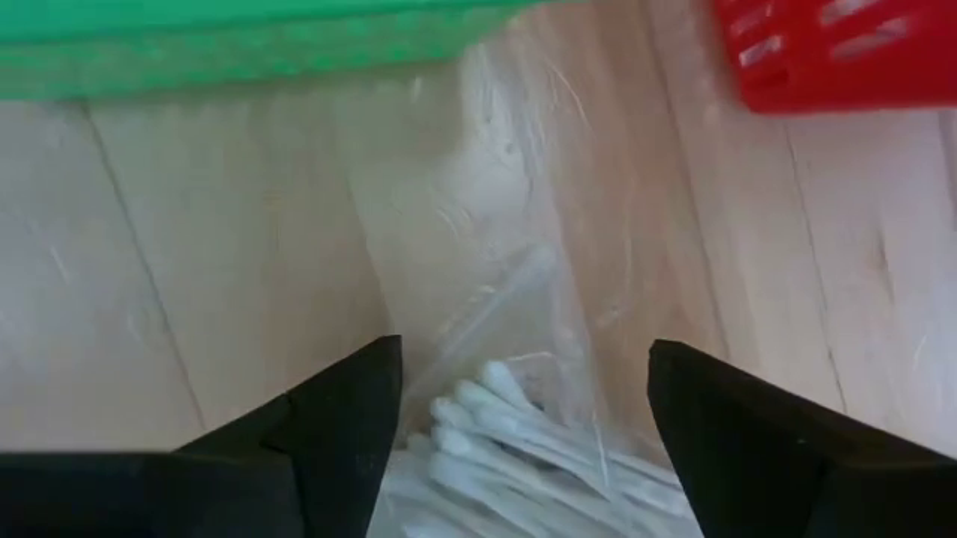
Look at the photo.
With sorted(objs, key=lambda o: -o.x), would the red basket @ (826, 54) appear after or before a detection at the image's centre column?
before
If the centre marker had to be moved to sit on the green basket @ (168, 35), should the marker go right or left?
left
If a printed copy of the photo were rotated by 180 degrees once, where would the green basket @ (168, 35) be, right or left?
right
